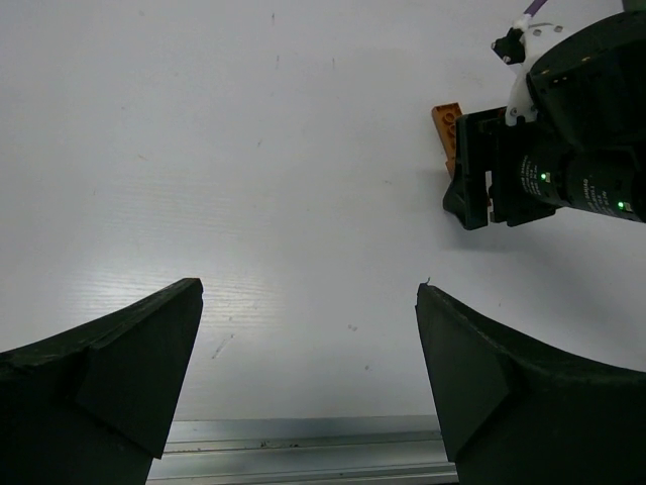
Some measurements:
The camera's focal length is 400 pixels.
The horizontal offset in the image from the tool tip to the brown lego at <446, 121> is 14.3 centimeters to the right.
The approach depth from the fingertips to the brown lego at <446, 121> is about 31.2 centimeters.
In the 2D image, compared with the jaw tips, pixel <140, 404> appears lower.
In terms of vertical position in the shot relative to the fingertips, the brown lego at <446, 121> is further up.
